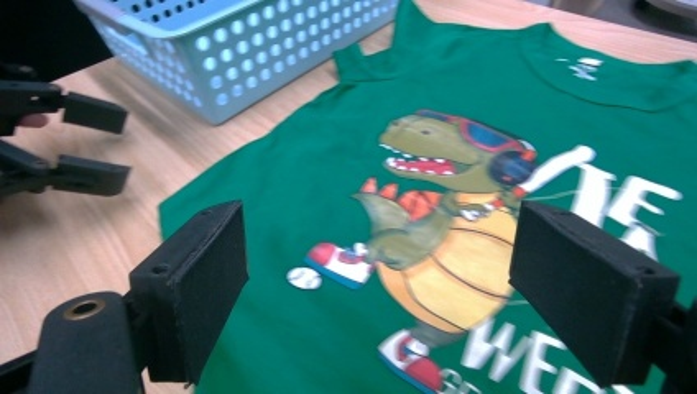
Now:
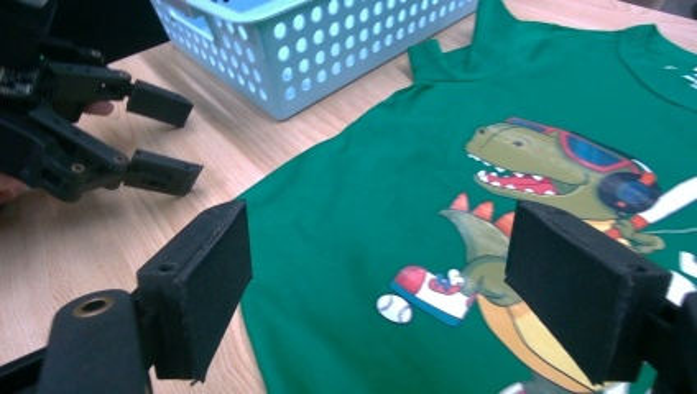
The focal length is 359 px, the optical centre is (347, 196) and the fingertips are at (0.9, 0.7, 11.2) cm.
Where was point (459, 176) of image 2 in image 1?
[371, 163]
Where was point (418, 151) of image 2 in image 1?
[337, 144]
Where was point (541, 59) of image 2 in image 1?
[453, 57]
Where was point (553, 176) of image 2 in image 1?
[452, 158]
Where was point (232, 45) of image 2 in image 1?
[164, 58]
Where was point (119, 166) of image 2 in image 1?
[39, 170]
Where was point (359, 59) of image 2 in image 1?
[287, 65]
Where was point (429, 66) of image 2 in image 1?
[352, 68]
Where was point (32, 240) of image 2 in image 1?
out of view
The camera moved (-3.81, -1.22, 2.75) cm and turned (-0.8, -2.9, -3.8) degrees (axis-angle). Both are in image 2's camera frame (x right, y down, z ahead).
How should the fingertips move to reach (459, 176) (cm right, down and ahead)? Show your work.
Same point in image 1: (371, 163)
Lens distortion: small
Without the rotation = (371, 163) rotated by (0.8, 2.9, 3.8) degrees = (392, 160)
Shift in x = 392 − 459 = -67 px
Pixels from centre = 392 − 347 = 45 px
Depth = (focal length × move right − pixels from centre × move ahead) / shift = (359 × (-3.81) − 45 × 2.75) / (-67) = (-1367.79 − 123.75) / (-67) = -1491.54 / (-67) = 22.3 cm
Right of the camera = (x − centre x) × depth / focal length = (459 − 347) × 22.3 / 359 = 7.0 cm
Down from the camera = (y − centre y) × depth / focal length = (176 − 196) × 22.3 / 359 = -1.2 cm
From the fingertips = (right, down, depth) − fingertips = (7.0, -1.2, 22.3) − (0.9, 0.7, 11.2) = (6.1, -1.9, 11.1) cm
Would closing now pinch that exact spot? no
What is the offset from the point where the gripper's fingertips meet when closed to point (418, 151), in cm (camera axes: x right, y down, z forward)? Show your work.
Same point in image 1: (337, 144)
Lens distortion: small
Without the rotation = (337, 144) rotated by (0.8, 2.9, 3.8) degrees = (359, 139)
Shift in x = 359 − 418 = -59 px
Pixels from centre = 359 − 347 = 12 px
Depth = (focal length × move right − pixels from centre × move ahead) / shift = (359 × (-3.81) − 12 × 2.75) / (-59) = (-1367.79 − 33) / (-59) = -1400.79 / (-59) = 23.7 cm
Right of the camera = (x − centre x) × depth / focal length = (418 − 347) × 23.7 / 359 = 4.7 cm
Down from the camera = (y − centre y) × depth / focal length = (151 − 196) × 23.7 / 359 = -3.0 cm
From the fingertips = (right, down, depth) − fingertips = (4.7, -3.0, 23.7) − (0.9, 0.7, 11.2) = (3.8, -3.7, 12.5) cm
Would closing now pinch that exact spot? no
